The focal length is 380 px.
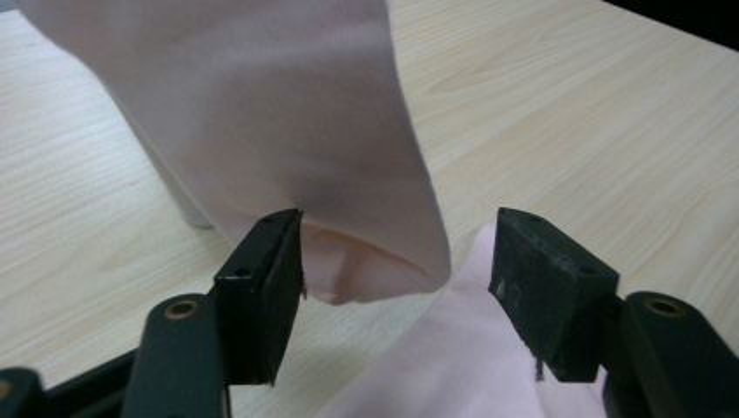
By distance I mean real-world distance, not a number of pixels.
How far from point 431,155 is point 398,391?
5.77 inches

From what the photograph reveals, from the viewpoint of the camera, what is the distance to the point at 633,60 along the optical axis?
1.069 ft

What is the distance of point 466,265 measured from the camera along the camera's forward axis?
7.79 inches

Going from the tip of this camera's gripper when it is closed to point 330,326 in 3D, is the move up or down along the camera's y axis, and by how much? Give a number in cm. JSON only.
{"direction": "down", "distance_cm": 4.7}

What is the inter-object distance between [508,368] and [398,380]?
4.9 cm

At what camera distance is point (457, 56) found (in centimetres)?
32.6

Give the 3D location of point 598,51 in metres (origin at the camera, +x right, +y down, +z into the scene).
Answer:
(0.205, -0.141, 0.335)

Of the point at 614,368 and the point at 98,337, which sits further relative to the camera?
the point at 98,337

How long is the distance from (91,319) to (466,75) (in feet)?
0.971

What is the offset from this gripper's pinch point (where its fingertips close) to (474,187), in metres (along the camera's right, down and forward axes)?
(0.055, -0.021, 0.119)

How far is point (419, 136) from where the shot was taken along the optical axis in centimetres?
26.1

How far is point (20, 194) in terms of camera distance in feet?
0.733

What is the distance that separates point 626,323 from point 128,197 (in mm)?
247

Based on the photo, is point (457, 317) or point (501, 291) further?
point (457, 317)

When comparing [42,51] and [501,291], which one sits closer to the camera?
[501,291]

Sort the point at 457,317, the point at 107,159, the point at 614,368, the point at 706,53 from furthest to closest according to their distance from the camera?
1. the point at 706,53
2. the point at 107,159
3. the point at 457,317
4. the point at 614,368

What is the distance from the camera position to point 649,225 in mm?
215

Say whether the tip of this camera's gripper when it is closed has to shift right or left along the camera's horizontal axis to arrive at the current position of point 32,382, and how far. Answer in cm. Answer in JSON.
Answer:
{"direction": "left", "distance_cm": 5.7}

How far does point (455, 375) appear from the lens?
0.164 m

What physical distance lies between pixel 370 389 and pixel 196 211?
0.125m

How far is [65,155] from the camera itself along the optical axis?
244 mm

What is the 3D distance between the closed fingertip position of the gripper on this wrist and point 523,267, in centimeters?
3.7

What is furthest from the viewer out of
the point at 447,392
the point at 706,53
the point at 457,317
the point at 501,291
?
the point at 706,53

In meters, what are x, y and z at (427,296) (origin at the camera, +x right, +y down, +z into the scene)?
(0.029, 0.043, 0.187)

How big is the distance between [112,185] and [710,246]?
34.7cm

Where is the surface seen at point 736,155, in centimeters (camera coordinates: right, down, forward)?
(24.6, -3.6, 25.2)

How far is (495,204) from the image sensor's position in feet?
0.735
